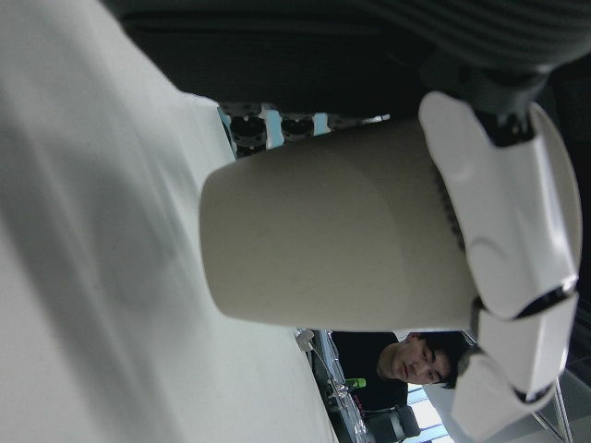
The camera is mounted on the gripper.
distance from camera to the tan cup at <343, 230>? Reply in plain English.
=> 10.6 cm.
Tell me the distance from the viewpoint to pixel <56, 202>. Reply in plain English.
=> It's roughly 12.6 cm from the lens.
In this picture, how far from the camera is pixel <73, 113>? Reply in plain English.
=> Around 15.4 cm.
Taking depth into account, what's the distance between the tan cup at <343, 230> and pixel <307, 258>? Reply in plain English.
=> Close to 1.2 cm.
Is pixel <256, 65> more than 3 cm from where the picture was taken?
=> Yes
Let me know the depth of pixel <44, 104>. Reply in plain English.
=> Around 13.7 cm.
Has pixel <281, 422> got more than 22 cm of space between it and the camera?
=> Yes
